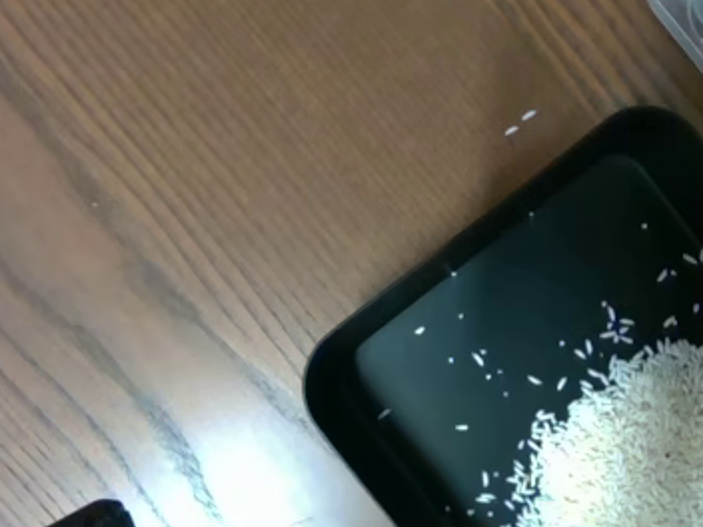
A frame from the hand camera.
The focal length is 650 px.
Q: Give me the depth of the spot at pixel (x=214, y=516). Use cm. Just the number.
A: 29
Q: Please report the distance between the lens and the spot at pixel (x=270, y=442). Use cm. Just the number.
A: 29
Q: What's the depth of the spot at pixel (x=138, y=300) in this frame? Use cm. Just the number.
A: 30
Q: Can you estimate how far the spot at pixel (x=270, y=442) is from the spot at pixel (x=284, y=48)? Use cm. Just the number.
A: 18
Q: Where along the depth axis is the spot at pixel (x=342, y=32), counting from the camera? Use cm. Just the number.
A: 30
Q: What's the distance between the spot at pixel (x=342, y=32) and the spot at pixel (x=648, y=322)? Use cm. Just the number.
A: 19
